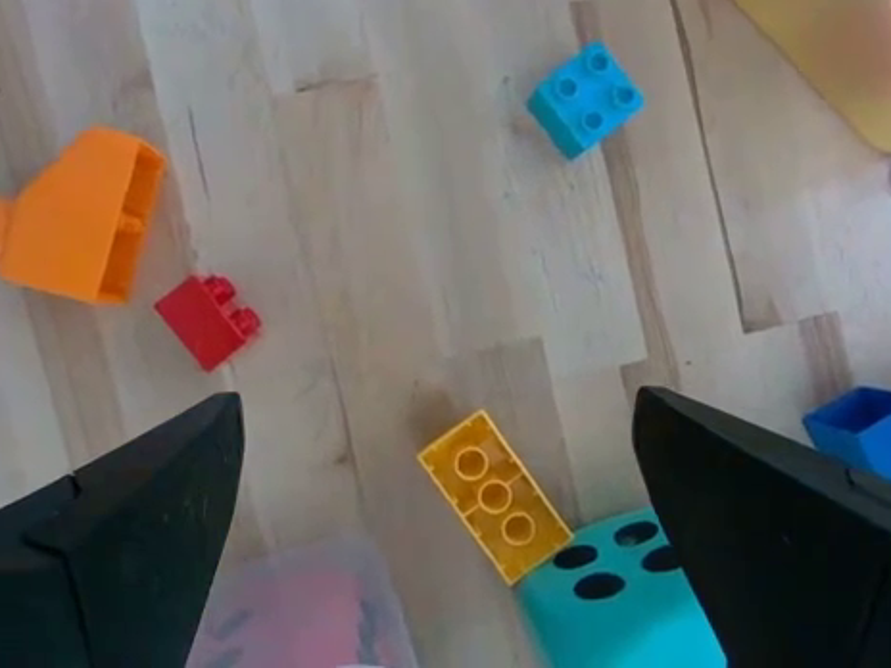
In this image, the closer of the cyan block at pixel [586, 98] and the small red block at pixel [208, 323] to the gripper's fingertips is the small red block.
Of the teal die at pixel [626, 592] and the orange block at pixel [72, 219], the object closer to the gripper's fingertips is the teal die.
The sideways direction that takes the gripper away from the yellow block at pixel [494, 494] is left.
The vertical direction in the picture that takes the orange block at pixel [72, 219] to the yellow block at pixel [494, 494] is down.
